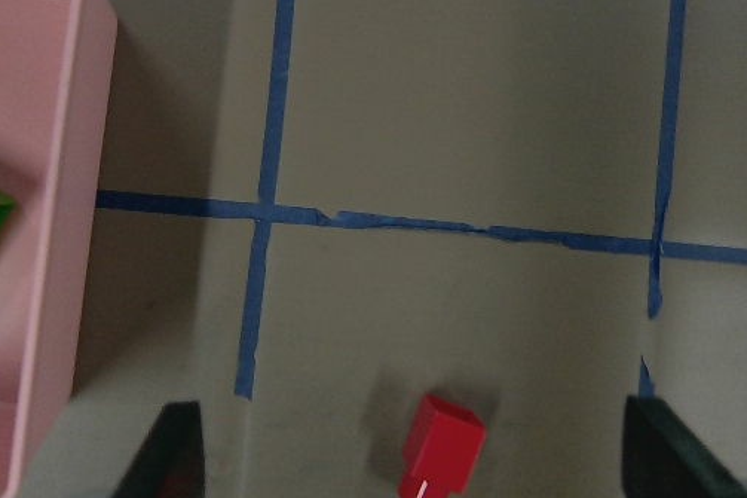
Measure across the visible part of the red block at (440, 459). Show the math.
Physical size ≈ 3.8 cm
Endpoints: (405, 446), (471, 472)
Size in the image = √((471 - 405)² + (472 - 446)²) = 71 px
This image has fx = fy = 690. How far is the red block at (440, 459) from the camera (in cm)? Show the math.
Distance from the camera = focal length × physical size / size in the image = 690 × 3.8 / 71 = 36.9 cm
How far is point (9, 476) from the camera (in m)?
0.271
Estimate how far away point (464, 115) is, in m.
0.404
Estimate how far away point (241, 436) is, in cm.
38.6
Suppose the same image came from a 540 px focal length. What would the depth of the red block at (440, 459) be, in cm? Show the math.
Distance from the camera = focal length × physical size / size in the image = 540 × 3.8 / 71 = 28.9 cm
